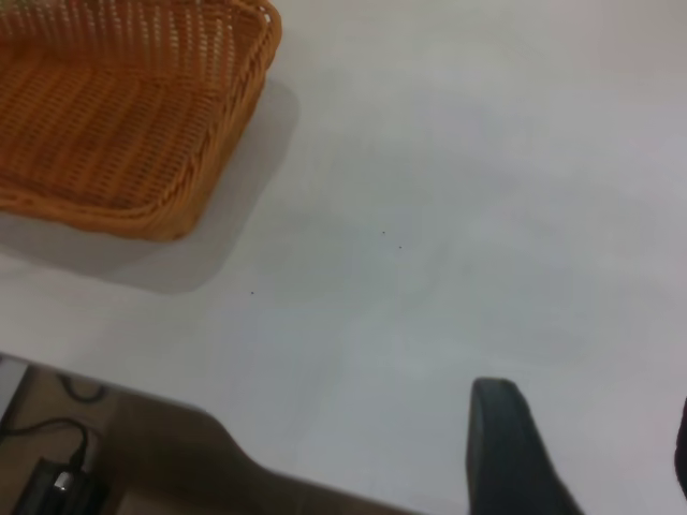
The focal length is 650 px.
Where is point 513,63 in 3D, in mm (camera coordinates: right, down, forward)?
(140, -158, 523)

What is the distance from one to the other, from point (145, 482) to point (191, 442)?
95 millimetres

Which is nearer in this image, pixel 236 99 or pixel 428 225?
pixel 236 99

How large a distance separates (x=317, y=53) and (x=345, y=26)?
37 millimetres

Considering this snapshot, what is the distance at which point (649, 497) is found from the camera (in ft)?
1.23

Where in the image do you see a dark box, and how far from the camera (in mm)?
[54,483], 1038 mm

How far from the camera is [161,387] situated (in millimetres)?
411

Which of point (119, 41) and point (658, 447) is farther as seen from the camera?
point (119, 41)

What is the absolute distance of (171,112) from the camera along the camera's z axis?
19.66 inches

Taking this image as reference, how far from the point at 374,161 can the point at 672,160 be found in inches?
8.49

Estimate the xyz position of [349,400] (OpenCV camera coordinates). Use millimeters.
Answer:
(7, 85, 404)

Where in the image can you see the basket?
(140, 221)

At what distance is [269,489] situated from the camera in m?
1.08

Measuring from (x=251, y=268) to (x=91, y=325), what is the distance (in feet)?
0.36

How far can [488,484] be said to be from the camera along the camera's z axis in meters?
0.09

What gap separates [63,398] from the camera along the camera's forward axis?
116.7 centimetres

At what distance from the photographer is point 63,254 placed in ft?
1.50

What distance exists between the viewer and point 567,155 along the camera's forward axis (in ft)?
1.58
